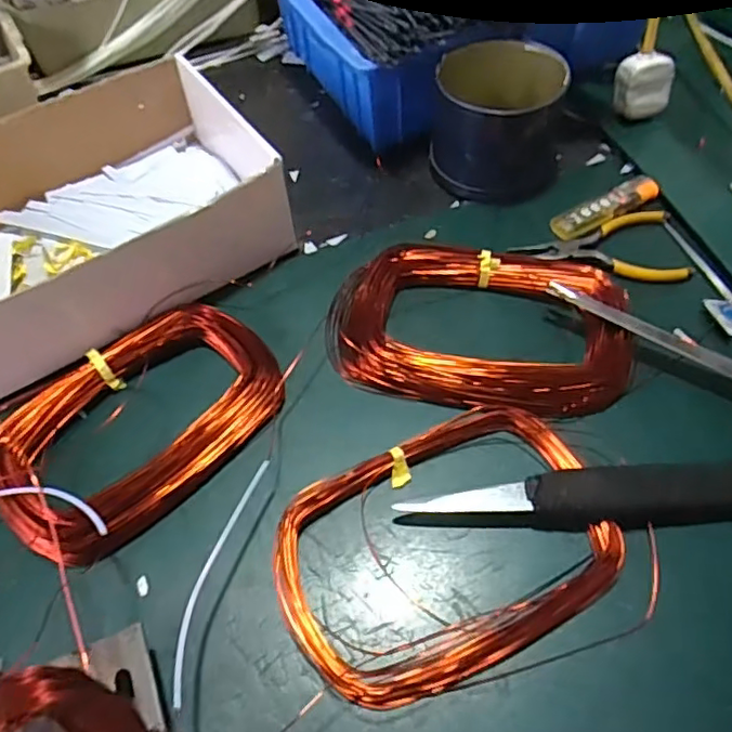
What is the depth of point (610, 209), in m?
0.464
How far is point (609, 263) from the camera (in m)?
0.451
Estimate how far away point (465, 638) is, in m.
0.332
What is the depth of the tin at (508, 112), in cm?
49.1
